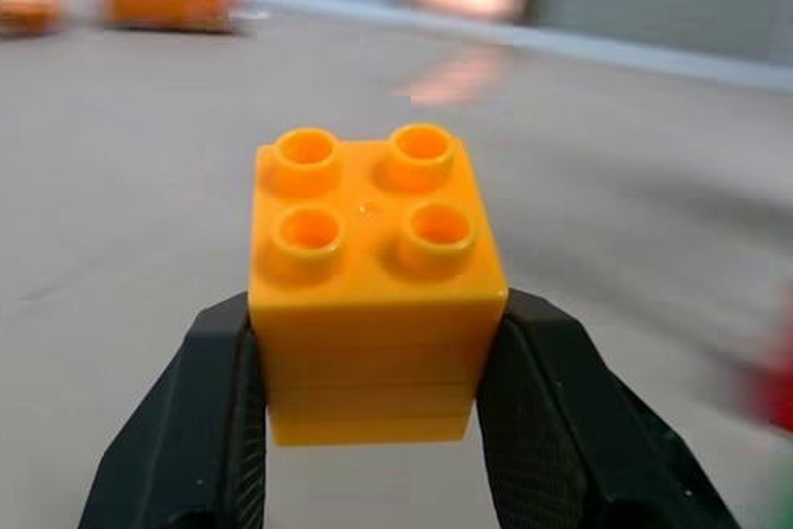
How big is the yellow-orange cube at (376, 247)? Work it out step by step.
Real size ≈ 4.7 cm
Edge pixels: (375, 142), (380, 442)
Size in the image = √((380 - 375)² + (442 - 142)²) = 300 px
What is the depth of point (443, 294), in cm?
7.7
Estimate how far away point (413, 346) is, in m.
0.083
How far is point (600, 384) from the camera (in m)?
0.067
